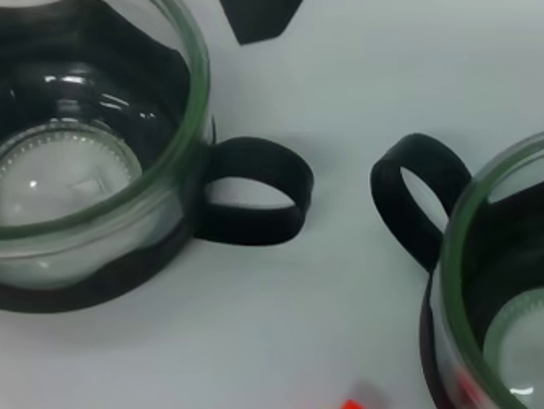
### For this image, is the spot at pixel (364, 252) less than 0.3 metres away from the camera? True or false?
true

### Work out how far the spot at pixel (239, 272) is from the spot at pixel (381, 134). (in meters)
0.054 metres

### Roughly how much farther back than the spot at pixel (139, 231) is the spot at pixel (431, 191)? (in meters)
0.036 metres

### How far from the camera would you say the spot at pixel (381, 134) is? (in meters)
0.254 metres

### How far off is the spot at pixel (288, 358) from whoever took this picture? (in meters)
0.225 metres

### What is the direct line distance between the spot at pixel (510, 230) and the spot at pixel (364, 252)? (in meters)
0.039 metres

